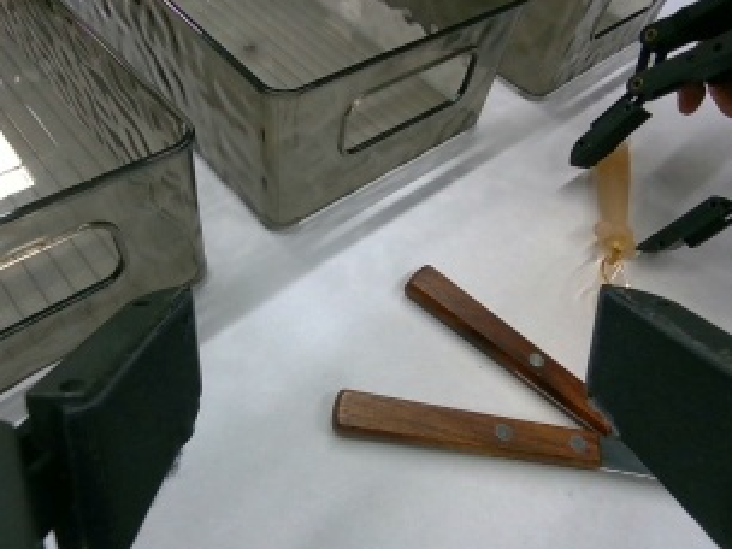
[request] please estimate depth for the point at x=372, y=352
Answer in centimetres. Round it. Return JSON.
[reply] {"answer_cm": 21}
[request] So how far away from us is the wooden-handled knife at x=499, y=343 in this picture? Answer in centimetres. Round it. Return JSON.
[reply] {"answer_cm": 21}
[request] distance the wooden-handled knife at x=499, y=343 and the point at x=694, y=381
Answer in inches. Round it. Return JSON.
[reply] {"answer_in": 5}
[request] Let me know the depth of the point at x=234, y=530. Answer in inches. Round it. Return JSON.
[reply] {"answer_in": 7}
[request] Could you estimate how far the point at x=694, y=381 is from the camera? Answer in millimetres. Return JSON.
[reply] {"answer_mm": 75}
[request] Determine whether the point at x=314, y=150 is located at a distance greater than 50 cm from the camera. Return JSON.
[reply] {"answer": false}
